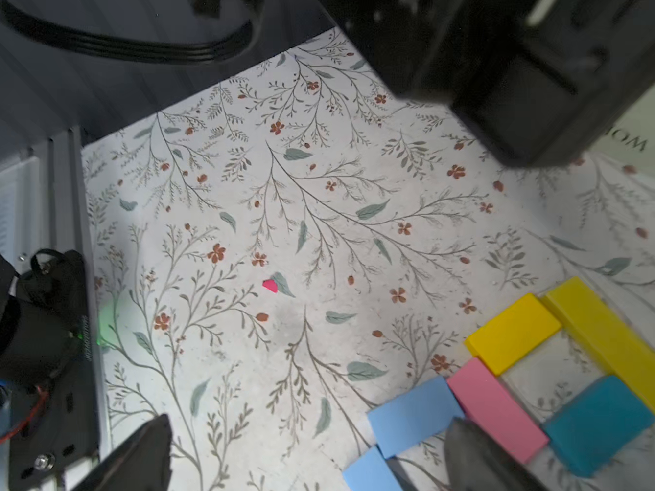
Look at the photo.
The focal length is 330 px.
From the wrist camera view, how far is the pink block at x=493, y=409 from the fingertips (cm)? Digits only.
18.0
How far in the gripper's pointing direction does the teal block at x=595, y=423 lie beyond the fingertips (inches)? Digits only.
3.1
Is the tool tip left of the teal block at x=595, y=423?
yes
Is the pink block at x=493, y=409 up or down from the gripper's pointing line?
down
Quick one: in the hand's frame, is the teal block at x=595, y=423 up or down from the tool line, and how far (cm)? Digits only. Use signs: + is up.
-9.6
